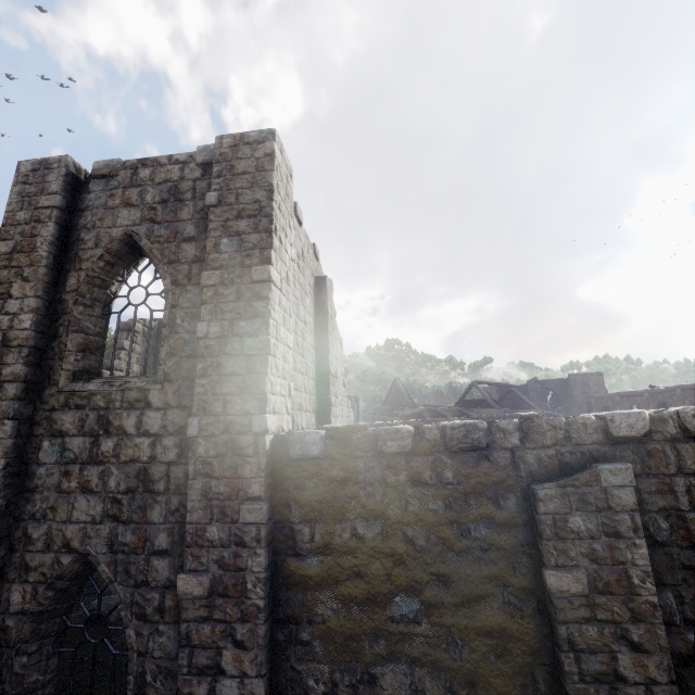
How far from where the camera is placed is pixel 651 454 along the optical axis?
5.14 metres

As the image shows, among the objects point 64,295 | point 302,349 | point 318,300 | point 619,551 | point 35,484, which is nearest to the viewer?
point 619,551

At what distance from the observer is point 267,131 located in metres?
6.98

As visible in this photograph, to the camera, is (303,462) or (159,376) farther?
(159,376)

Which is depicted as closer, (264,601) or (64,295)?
(264,601)

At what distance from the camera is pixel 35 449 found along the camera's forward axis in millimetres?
6367

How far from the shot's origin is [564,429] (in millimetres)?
5375

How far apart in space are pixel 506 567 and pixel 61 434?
7.84 m

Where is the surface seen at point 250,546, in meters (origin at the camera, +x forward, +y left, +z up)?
(5.28, 1.48, -3.03)

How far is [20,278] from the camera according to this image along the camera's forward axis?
22.7ft

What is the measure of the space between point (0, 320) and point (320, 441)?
6692mm

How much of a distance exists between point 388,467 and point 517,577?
234 centimetres

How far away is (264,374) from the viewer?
19.2ft

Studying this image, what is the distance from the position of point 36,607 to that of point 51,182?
808 cm

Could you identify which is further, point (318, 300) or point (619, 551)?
point (318, 300)

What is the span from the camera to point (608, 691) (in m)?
4.37

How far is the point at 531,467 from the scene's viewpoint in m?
5.32

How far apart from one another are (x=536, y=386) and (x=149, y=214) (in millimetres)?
47847

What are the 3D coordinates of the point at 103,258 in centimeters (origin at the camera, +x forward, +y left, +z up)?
(721, 506, 184)

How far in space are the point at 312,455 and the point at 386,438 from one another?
125 centimetres

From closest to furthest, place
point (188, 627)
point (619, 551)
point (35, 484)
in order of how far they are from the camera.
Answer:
point (619, 551) < point (188, 627) < point (35, 484)

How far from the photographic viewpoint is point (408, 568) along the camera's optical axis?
17.1 feet

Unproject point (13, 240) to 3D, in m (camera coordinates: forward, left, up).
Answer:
(7.20, 6.91, 2.21)
